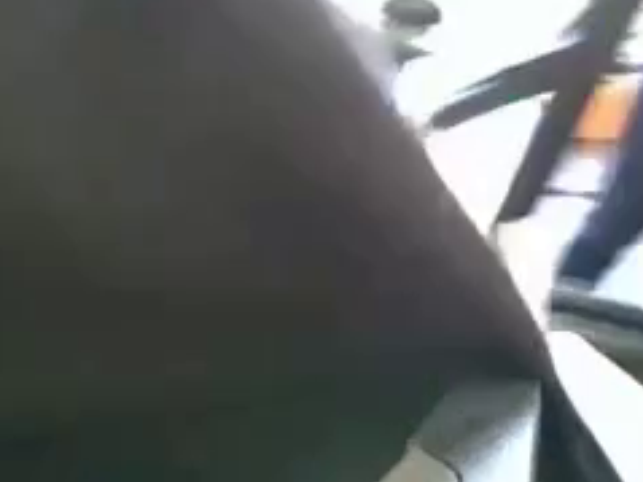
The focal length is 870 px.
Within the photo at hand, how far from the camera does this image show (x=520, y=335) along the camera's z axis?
0.343 ft

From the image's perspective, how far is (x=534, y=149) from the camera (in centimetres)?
56.7

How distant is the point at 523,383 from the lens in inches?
3.43

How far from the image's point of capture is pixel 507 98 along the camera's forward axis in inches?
22.09

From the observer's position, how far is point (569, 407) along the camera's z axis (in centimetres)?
8.2

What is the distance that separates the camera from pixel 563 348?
0.317 ft
